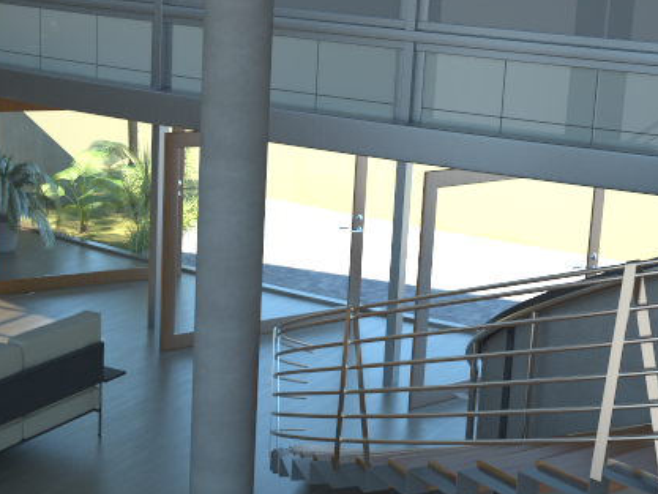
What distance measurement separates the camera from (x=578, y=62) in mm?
10805

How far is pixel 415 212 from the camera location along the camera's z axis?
63.3 ft

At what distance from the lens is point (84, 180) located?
14.4m

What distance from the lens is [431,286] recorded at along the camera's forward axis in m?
11.3

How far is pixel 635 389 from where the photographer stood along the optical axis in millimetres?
6521

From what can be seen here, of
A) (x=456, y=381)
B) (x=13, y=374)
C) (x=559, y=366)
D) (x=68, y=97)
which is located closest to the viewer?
(x=559, y=366)

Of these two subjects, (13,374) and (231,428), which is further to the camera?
(13,374)

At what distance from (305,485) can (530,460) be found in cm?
432

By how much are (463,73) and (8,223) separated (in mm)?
5234

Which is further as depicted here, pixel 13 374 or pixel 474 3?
pixel 474 3

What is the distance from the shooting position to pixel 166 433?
10.6 m

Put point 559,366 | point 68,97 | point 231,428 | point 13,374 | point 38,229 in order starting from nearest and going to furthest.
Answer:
point 559,366, point 231,428, point 13,374, point 68,97, point 38,229

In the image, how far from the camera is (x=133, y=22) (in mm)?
12874

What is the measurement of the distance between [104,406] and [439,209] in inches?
121

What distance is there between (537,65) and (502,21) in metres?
0.45

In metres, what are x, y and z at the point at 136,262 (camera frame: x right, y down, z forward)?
(-2.03, 0.17, 14.92)

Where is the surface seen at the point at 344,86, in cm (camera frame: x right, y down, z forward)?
(14, -135, 1180)

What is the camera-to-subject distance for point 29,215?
14160 millimetres

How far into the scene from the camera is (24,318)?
13418 millimetres

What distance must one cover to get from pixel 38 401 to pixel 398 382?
11.4ft

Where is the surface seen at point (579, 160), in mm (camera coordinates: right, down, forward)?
(1925, -665, 10666)

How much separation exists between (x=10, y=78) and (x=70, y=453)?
4723mm
